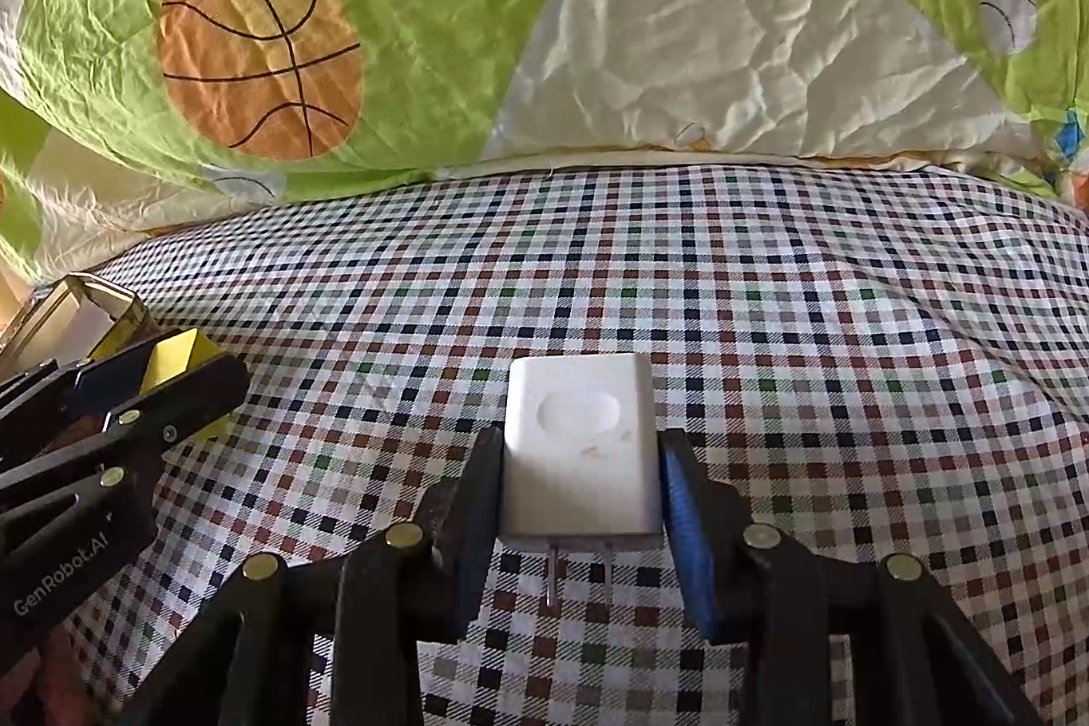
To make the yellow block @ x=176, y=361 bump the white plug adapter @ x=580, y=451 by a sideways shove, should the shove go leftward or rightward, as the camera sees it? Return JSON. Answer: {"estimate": "rightward"}
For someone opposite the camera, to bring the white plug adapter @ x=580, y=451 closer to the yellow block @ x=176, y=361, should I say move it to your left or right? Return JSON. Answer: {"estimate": "right"}
